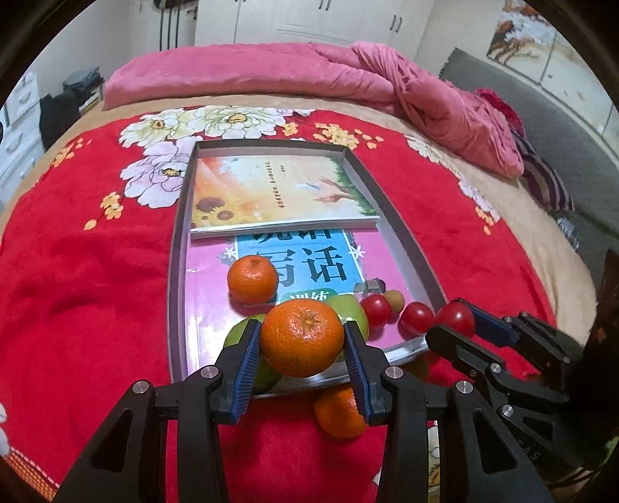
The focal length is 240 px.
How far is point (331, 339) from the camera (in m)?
0.105
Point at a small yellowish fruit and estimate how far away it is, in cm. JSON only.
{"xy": [395, 299], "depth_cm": 19.5}
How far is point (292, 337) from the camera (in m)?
0.101
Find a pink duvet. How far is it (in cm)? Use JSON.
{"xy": [310, 74], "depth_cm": 52.0}
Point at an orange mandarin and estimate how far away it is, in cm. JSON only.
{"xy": [303, 337], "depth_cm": 10.1}
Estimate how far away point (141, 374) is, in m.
0.135
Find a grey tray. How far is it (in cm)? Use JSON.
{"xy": [176, 271], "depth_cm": 16.9}
